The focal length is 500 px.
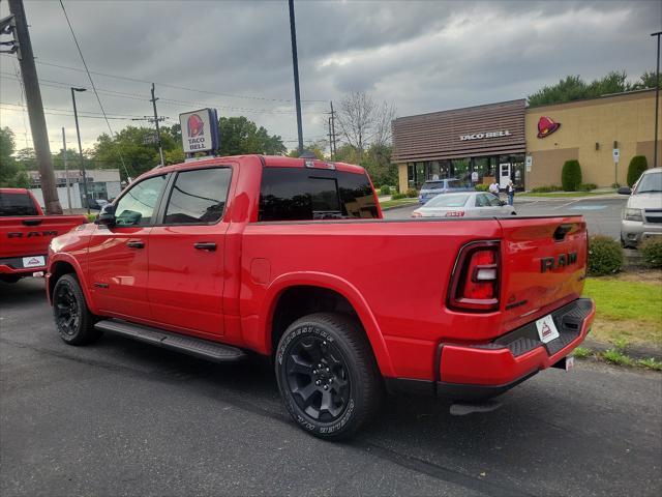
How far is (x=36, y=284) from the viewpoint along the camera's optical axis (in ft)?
33.5

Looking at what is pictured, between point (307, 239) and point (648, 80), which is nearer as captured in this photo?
point (307, 239)

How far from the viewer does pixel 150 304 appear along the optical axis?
4.29 metres

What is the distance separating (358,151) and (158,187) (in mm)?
40221

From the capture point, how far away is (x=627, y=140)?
112 ft

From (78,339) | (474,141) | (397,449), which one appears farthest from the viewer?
(474,141)

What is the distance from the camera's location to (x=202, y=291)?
376 centimetres

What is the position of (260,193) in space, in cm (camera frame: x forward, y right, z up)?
(372, -53, 41)

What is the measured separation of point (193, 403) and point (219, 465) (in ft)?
3.27

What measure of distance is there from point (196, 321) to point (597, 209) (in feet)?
69.5

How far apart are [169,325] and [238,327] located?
3.07 ft

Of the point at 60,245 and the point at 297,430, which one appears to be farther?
the point at 60,245

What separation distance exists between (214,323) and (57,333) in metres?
3.44

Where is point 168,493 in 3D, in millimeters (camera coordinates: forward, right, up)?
(2672, -877, -1316)

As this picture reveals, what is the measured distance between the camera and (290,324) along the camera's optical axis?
3.60 m

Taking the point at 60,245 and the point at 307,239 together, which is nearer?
the point at 307,239

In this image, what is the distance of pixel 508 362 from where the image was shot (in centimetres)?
247

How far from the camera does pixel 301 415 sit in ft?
10.7

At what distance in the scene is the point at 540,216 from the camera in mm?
2854

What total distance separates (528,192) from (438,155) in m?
7.57

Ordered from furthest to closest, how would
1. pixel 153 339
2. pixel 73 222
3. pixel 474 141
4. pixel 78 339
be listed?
pixel 474 141
pixel 73 222
pixel 78 339
pixel 153 339

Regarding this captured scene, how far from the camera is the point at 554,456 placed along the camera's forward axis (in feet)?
9.66

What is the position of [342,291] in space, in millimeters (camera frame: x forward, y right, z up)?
(2918, 70, -252)
